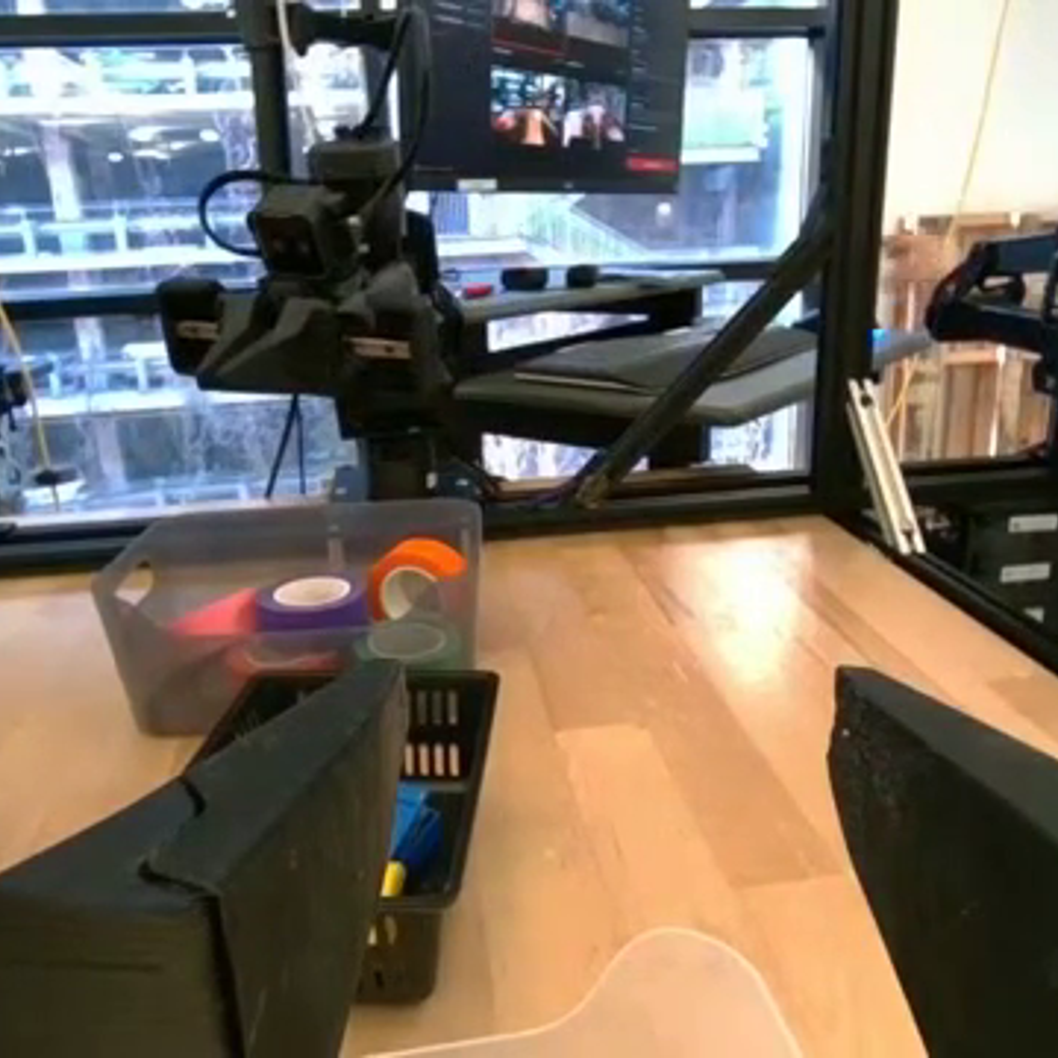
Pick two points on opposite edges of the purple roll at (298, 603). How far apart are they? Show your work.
Physical span ≈ 5.8 cm
Edges: (257, 603), (365, 603)
Span in pixels = 365 - 257 = 108 px
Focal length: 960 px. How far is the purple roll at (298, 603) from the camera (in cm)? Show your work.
Distance = focal length × physical span / span in pixels = 960 × 5.8 / 108 = 51.6 cm
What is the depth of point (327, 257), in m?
0.574
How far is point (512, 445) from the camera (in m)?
1.087
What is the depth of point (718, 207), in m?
3.059
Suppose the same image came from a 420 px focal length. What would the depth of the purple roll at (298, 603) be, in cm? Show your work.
Distance = focal length × physical span / span in pixels = 420 × 5.8 / 108 = 22.6 cm
